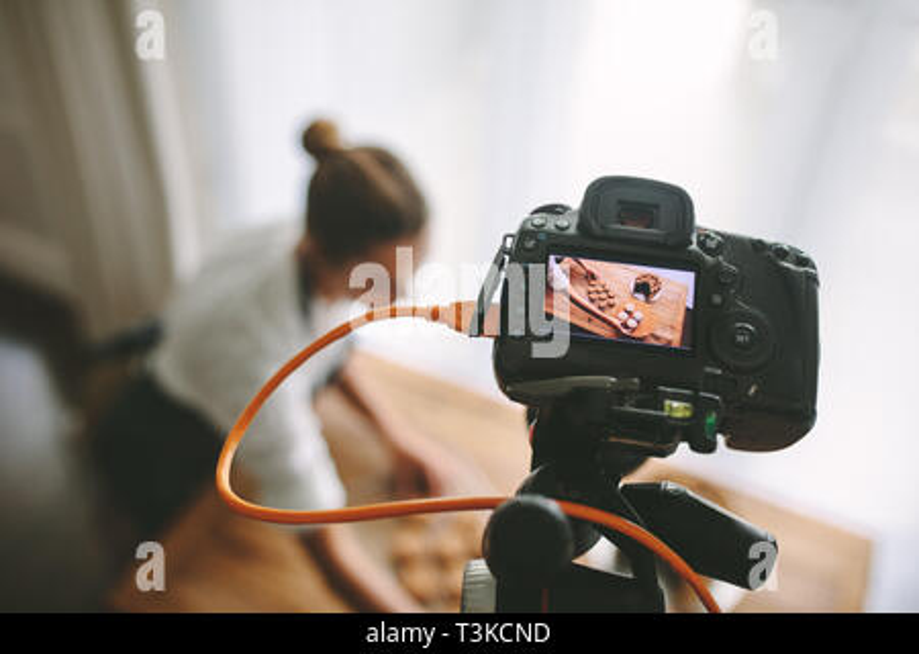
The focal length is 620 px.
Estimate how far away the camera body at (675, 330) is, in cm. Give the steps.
Edge pixels: (501, 314), (818, 314)
Real span ≈ 18.2 cm
Apparent span = 818 - 501 = 317 px
Distance = focal length × real span / apparent span = 620 × 18.2 / 317 = 35.6 cm
